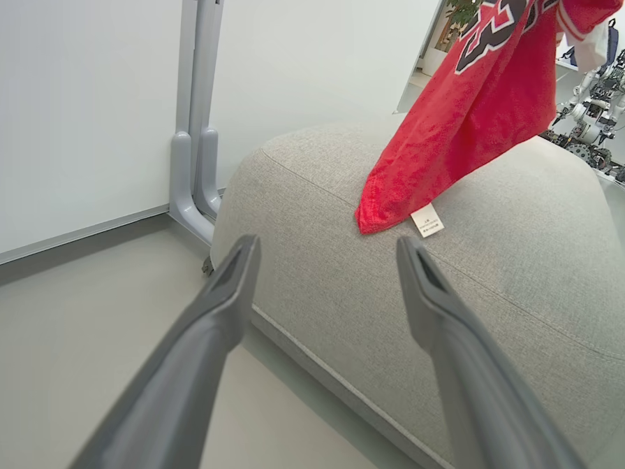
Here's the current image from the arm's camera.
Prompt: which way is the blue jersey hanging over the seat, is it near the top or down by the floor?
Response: Near the top, but the jersey is red, not blue.

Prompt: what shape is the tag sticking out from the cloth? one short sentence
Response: It's a small rectangle.

Prompt: Distance of pixel (304, 335) from the lens?
Response: 474 millimeters

Prompt: How far is the jersey at (472, 113) from the seat at (327, 247)?
Response: 212 millimeters

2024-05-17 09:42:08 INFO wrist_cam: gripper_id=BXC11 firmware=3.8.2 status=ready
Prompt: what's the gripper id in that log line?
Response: BXC11

Prompt: The seat at (327, 247) nearer to the lens than the jersey at (472, 113)? (Y/N)
Response: N

Prompt: I'd like the distance from the camera to pixel (85, 277).
Response: 633 millimeters

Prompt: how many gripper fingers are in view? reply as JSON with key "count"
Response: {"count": 2}

